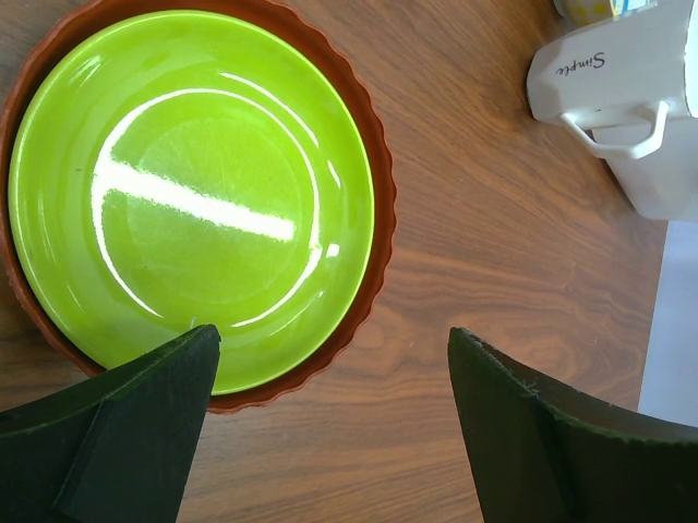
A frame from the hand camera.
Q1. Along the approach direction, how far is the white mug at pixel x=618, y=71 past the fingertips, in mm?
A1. Roughly 216 mm ahead of the tips.

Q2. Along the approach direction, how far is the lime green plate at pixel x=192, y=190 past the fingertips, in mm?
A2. Roughly 57 mm ahead of the tips.

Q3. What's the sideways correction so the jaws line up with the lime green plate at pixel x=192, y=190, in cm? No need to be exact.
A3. 6 cm left or so.

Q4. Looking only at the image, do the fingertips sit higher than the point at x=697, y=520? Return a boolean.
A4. True.

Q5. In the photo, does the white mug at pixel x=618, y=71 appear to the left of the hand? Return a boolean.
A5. false

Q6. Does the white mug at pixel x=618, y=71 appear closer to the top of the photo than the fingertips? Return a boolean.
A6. True.

